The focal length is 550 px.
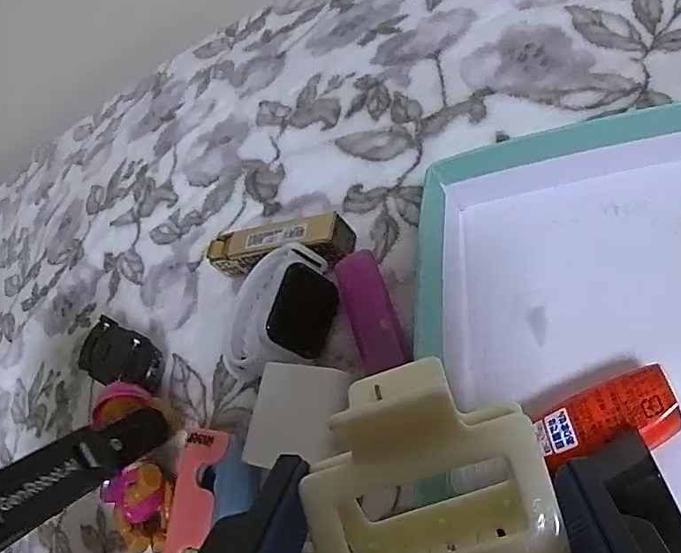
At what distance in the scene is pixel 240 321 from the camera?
0.846 feet

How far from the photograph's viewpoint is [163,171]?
1.324ft

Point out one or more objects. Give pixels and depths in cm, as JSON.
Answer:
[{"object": "white tray", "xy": [432, 267], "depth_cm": 20.0}, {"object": "orange tube", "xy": [611, 412], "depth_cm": 14.1}, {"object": "floral bed", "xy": [506, 54], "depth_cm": 27.2}]

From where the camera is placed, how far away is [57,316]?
15.57 inches

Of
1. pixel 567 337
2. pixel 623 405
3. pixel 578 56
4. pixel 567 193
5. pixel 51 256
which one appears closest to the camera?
pixel 623 405

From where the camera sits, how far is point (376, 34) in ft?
1.136

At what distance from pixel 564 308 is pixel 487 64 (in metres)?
0.157

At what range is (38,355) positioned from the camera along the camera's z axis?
389 millimetres

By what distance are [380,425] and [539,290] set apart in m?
0.116

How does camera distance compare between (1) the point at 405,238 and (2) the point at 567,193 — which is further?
(1) the point at 405,238

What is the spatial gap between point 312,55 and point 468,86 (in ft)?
0.483

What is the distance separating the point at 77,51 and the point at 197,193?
0.355 metres

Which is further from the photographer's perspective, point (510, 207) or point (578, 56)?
point (578, 56)

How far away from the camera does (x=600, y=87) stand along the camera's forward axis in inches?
9.04

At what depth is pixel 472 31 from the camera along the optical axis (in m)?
0.297

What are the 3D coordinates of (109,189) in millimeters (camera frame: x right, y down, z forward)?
(-209, -80, 453)

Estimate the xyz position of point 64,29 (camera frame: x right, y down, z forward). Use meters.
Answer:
(-0.327, -0.285, 0.523)

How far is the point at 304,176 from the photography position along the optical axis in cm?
30.3
